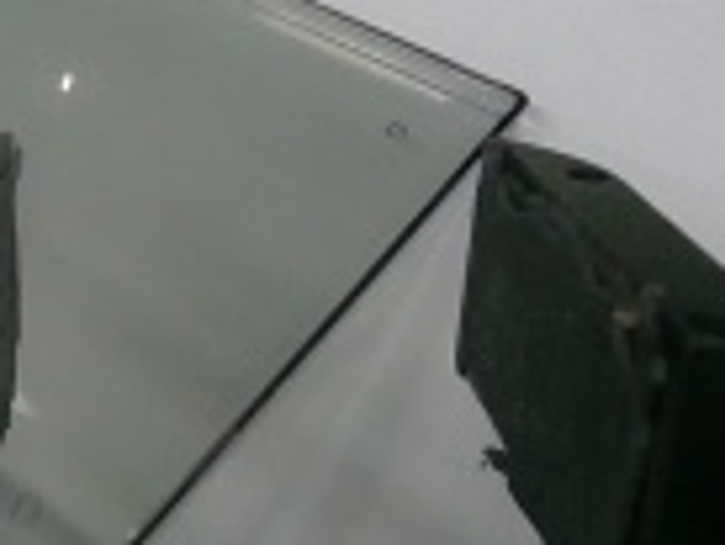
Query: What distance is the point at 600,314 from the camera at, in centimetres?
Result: 8.4
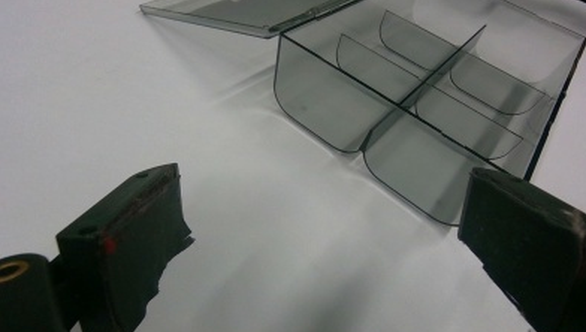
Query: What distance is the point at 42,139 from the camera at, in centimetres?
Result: 14.9
